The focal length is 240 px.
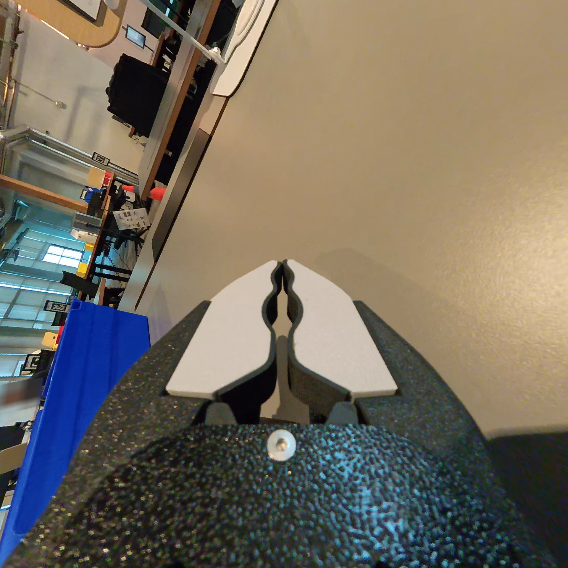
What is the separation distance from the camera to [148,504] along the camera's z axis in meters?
0.042

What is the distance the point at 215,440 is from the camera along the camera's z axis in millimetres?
51

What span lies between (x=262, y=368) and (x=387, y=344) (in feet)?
0.137

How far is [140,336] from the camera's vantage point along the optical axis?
368mm

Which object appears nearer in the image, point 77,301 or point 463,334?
point 463,334

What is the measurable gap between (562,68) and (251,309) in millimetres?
142

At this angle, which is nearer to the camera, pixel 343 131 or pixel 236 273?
pixel 343 131

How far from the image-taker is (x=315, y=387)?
0.068 metres

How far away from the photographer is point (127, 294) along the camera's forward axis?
0.602 m

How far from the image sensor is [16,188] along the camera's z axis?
15.916 feet

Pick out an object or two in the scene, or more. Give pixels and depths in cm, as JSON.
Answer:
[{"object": "bare tan table", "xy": [399, 153], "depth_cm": 12.5}]

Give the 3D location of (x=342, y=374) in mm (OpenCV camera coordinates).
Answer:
(17, 26, 69)

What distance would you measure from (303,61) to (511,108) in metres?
0.198

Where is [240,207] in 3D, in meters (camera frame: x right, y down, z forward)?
(-0.045, -0.079, 0.247)

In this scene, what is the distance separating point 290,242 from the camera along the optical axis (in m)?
0.175

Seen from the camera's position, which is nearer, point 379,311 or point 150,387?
point 150,387

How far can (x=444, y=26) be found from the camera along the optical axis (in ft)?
0.402

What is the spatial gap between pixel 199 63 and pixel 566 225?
6.218 feet
